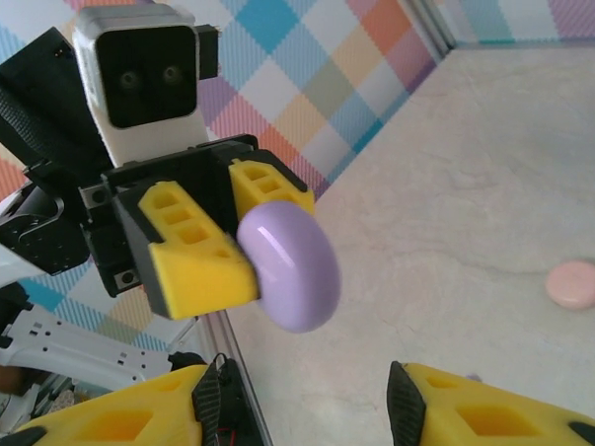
Input: Suppose the pink disc gets nudged to the left in the picture; would it end up more centred? Answer in JSON.
Output: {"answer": "yes"}
Input: Should a rope on the pink disc be pulled leftwards to centre it in the frame? Answer in JSON.
Output: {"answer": "yes"}
